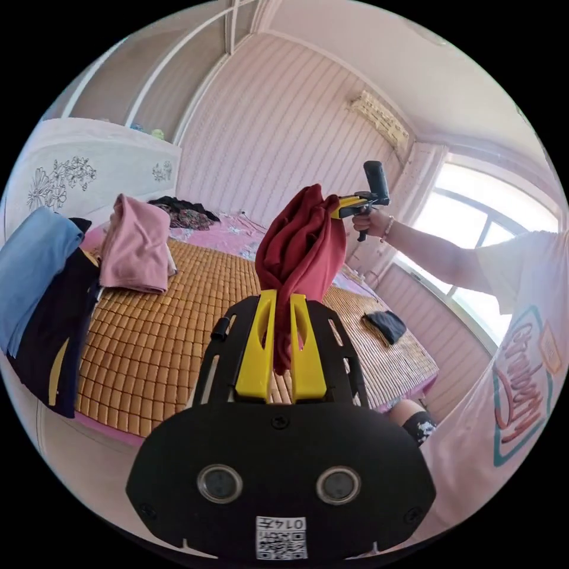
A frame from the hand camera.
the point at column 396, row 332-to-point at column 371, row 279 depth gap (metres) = 1.54
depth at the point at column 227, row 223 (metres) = 1.77
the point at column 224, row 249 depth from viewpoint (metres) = 1.19
